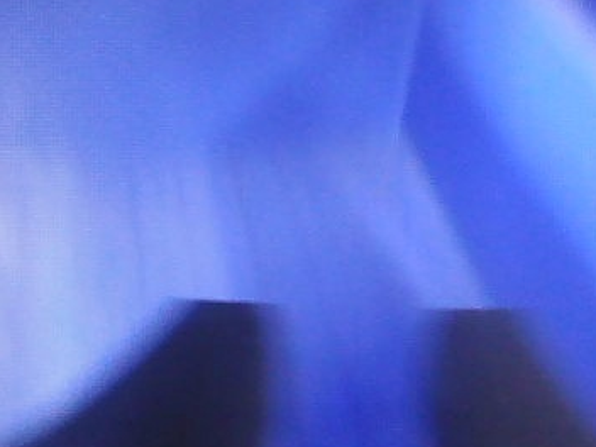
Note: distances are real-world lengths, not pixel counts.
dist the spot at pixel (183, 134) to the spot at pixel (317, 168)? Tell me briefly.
approx 8.7 centimeters
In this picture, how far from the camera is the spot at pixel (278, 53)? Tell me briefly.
49.6 centimeters or so.
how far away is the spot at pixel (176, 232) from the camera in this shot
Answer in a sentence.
It's about 48.8 centimeters away.
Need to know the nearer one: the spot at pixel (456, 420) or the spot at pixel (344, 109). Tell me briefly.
Looks like the spot at pixel (456, 420).
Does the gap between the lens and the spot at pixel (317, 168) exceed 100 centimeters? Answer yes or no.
no
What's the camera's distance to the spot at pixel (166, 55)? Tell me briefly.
Estimated at 48.2 centimeters.
